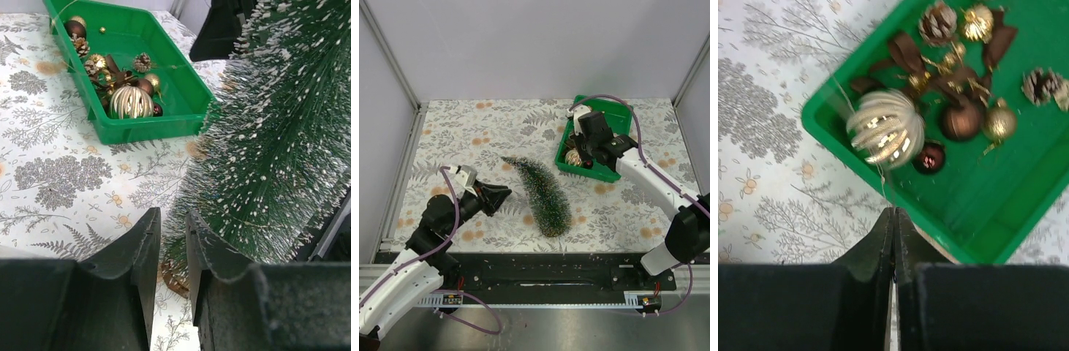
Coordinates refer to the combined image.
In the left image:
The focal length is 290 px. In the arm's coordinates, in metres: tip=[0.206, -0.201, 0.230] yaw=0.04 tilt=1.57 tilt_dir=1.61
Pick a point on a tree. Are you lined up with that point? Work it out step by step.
Tree: at (292, 131)
Spot straight below the gripper: (99, 320)
Offset right in the image ≈ 0.049 m
Offset up in the image ≈ 0.035 m
Image right, in the arm's axes = (cos(yaw), sin(yaw)) = (cos(0.04), sin(0.04)) = (0.999, 0.040)
Image up, in the arm's axes = (-sin(yaw), cos(yaw)) = (-0.040, 0.999)
Move = offset right × image right + offset up × image up = 0.049 × (0.999, 0.040) + 0.035 × (-0.040, 0.999) = (0.048, 0.037) m
New position = tip + move = (0.206, -0.201) + (0.048, 0.037) = (0.254, -0.164) m
Length of the move = √(0.048² + 0.037²) = 0.061 m
Lined up (within 0.02 m)? 0.061 ≥ 0.02, so no
